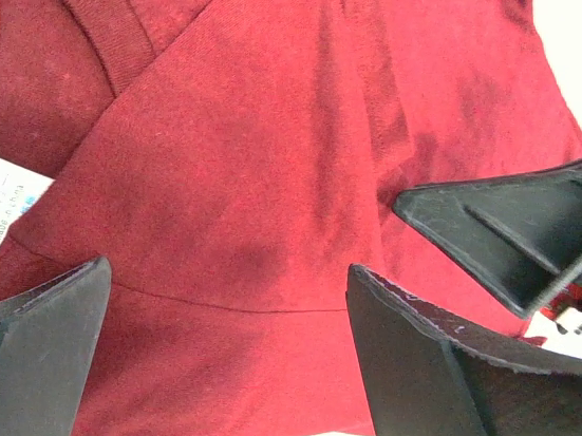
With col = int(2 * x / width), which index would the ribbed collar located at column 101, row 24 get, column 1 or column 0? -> Column 0.
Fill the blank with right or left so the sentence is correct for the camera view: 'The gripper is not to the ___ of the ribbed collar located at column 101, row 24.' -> Left.
